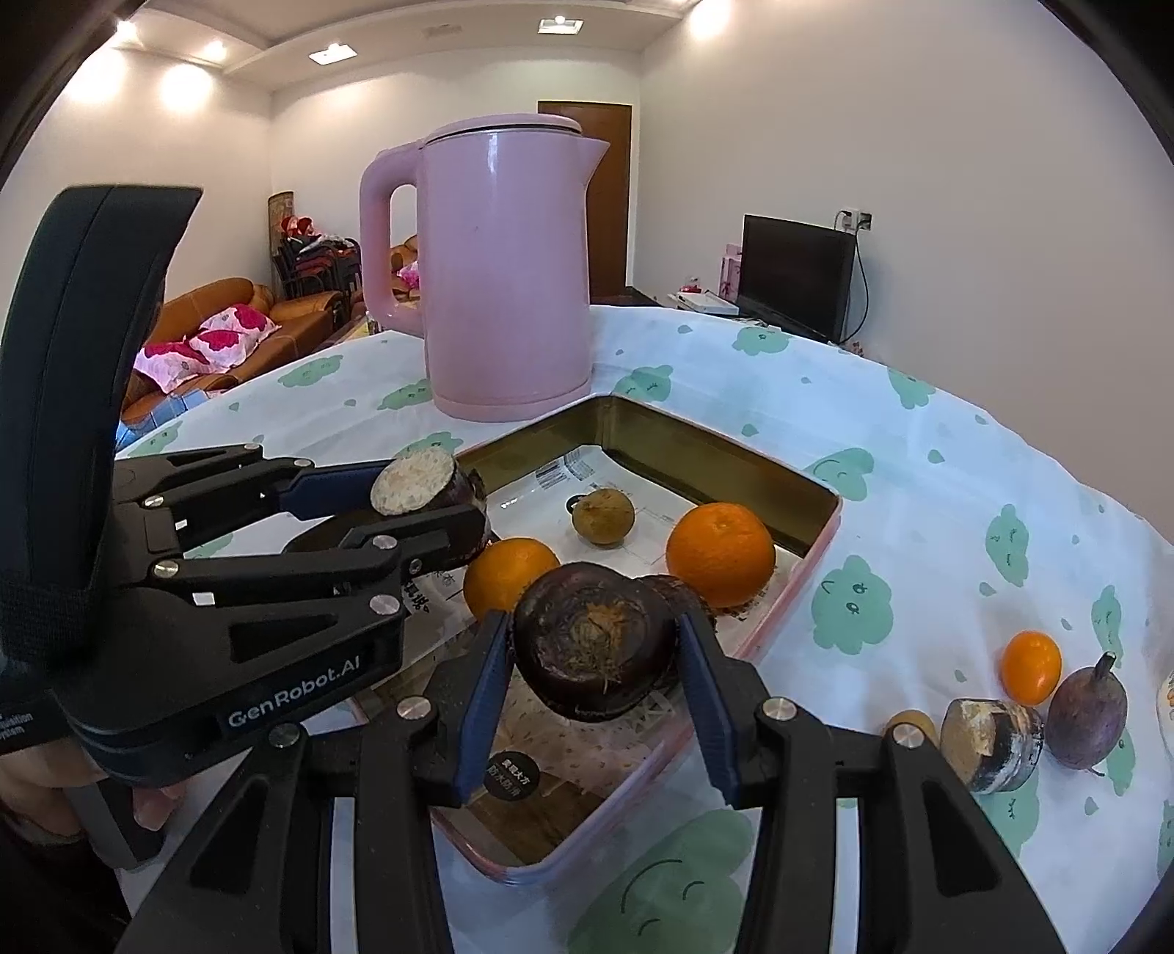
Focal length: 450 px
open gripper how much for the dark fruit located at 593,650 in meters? 0.042 metres
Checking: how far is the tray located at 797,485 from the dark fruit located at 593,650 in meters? Looks like 0.142 metres.
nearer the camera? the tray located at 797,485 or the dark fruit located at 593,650 the dark fruit
